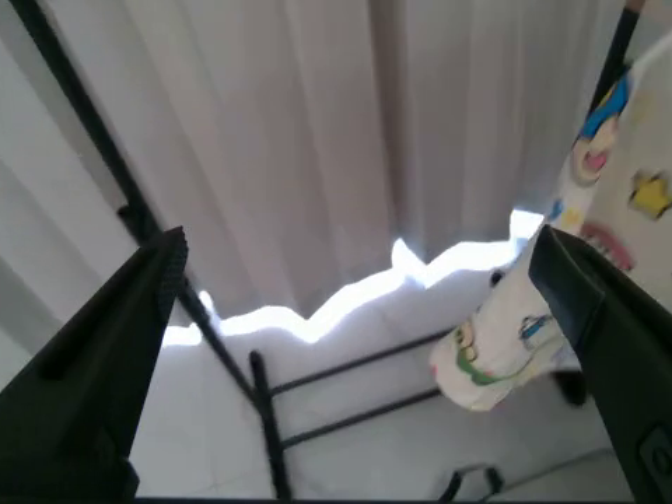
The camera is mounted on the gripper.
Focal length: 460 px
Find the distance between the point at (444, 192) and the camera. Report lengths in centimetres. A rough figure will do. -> 128
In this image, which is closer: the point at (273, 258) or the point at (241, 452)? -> point at (241, 452)
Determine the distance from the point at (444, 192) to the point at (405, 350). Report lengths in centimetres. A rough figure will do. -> 45
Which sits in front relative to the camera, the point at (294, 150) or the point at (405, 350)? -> point at (294, 150)
